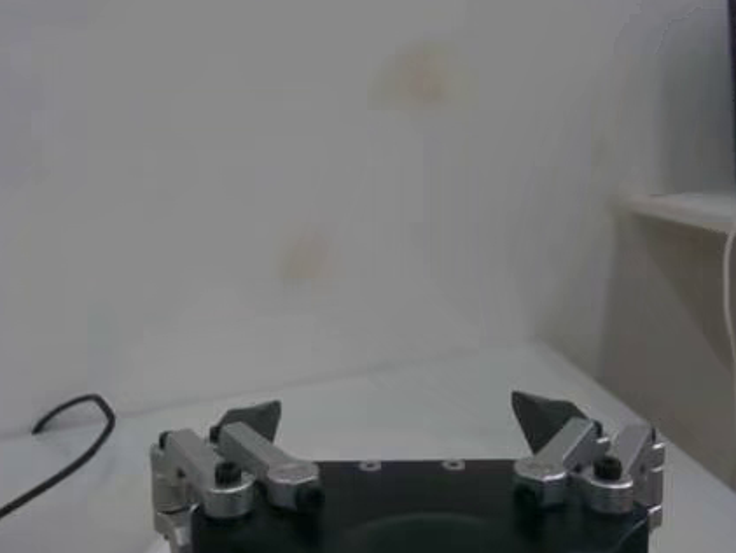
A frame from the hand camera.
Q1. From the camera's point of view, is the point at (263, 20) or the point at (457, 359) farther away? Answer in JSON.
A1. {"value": "point at (457, 359)"}

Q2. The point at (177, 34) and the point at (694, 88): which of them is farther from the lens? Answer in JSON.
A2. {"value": "point at (694, 88)"}

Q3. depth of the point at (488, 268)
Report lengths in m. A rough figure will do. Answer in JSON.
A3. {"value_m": 0.68}

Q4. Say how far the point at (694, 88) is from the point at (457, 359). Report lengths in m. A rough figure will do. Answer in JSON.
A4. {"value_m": 0.43}

